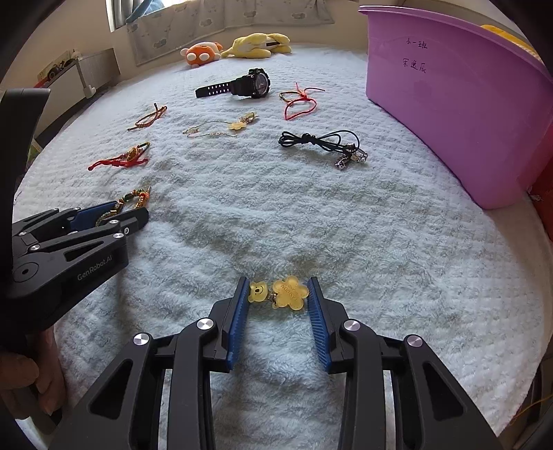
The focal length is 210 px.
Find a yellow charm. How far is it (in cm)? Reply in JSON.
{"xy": [290, 293], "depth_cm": 11.2}
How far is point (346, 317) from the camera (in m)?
0.085
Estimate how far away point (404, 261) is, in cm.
12.3
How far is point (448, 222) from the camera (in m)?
0.140
